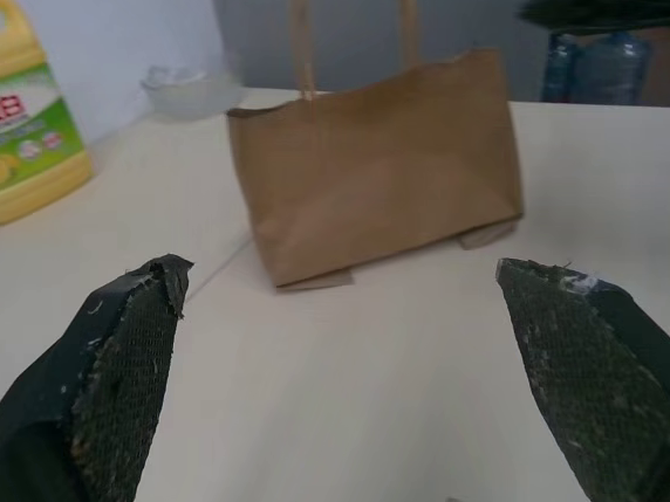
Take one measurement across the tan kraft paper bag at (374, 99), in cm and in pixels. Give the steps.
Actual size ≈ 19.1 cm
Edge pixels: (231, 139), (500, 66)
Size in the image = √((500 − 231)² + (139 − 66)²) = 279 px
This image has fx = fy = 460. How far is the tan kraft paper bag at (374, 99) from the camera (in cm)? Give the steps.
Distance = focal length × actual size ÷ size in the image = 460 × 19.1 ÷ 279 = 31.5 cm
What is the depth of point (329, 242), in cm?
33.4
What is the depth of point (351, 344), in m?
0.30
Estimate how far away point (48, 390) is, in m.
0.06
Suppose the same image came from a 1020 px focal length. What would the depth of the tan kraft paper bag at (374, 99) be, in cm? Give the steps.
Distance = focal length × actual size ÷ size in the image = 1020 × 19.1 ÷ 279 = 69.8 cm
